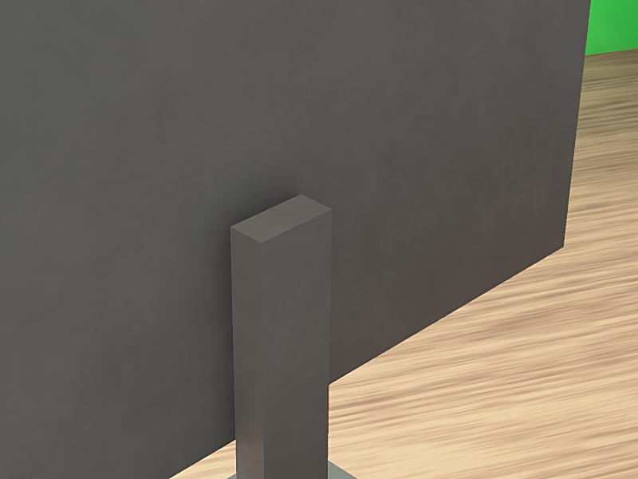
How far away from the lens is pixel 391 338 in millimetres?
945

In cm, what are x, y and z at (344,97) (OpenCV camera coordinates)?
(1.5, -8.2, 81.8)

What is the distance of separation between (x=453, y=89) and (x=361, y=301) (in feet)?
0.478

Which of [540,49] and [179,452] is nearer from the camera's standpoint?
[179,452]

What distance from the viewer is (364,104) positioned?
2.735 ft

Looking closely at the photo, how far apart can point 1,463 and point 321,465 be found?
0.234 meters

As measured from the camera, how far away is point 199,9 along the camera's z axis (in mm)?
711

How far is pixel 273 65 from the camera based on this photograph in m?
0.765

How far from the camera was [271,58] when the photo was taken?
76.2 centimetres

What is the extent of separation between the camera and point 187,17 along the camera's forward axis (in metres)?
0.707

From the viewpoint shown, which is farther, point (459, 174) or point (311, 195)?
point (459, 174)

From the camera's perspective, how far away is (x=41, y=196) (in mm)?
681

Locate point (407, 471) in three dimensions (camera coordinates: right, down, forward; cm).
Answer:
(6.5, 17.0, 104.1)

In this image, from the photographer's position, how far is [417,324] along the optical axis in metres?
0.961

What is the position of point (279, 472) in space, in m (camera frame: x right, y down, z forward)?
(-0.024, 0.141, 0.860)

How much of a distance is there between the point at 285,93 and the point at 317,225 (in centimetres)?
7.7

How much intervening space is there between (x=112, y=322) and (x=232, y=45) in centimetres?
15.8

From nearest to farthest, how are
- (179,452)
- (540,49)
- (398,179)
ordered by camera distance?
(179,452) → (398,179) → (540,49)

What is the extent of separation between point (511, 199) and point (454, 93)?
124mm

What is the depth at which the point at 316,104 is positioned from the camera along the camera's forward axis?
80.2 cm

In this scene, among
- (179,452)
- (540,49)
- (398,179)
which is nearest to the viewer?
(179,452)

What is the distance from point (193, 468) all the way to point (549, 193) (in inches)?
12.89

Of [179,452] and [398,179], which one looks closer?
[179,452]
